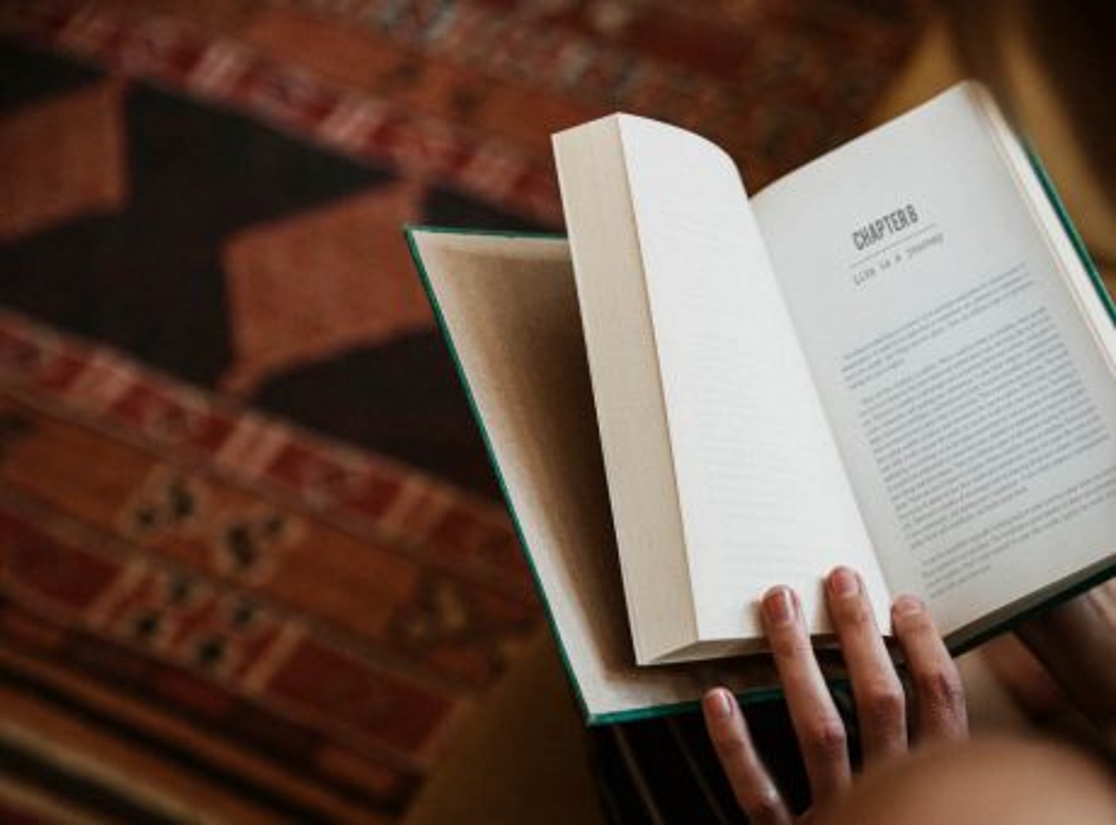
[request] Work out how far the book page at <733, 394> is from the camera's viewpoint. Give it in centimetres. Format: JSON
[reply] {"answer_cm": 66.3}
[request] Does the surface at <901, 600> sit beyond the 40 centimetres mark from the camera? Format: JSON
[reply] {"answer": true}
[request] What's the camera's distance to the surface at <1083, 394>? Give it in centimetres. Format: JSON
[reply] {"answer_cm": 68.8}
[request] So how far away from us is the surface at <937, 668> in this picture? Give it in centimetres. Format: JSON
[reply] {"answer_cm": 65.5}
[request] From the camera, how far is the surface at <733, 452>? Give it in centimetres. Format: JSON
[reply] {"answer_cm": 64.9}
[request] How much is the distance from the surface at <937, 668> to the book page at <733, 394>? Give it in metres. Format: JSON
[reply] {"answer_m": 0.124}
